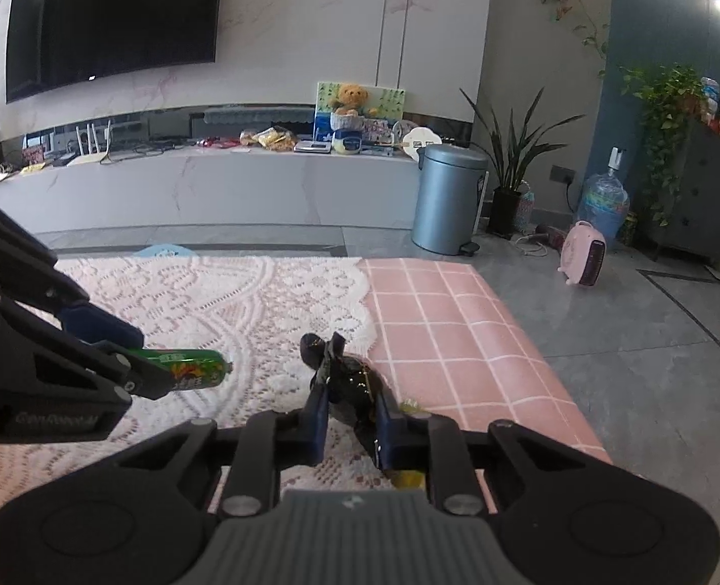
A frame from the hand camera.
Find the depth of the grey bin at <448, 199>. Answer in a sentence. Answer: From where the picture was taken, the grey bin at <448, 199> is about 4.4 ft away.
How far from the camera would you say the crumpled dark snack bag at <354, 386> is? Answer in a sentence. Answer: The crumpled dark snack bag at <354, 386> appears at a camera distance of 0.4 ft.
closer one? the spot at pixel <173, 217> / the spot at pixel <385, 484>
Answer in a sentence. Answer: Comparing how far the spot at pixel <173, 217> and the spot at pixel <385, 484> are from the camera, the nearer is the spot at pixel <385, 484>.
Looking at this photo, what's the depth of the spot at pixel <548, 249>? Tell me briefly. Answer: The depth of the spot at pixel <548, 249> is 5.4 ft.
I'd like the distance from the camera to the spot at pixel <460, 157>. Answer in a sentence. Answer: From the lens, the spot at pixel <460, 157> is about 4.2 ft away.
Is the spot at pixel <485, 17> nearer the camera than the spot at pixel <520, 130> is? Answer: yes
depth of the spot at pixel <510, 70>
Answer in a sentence. Answer: The spot at pixel <510, 70> appears at a camera distance of 5.0 ft.
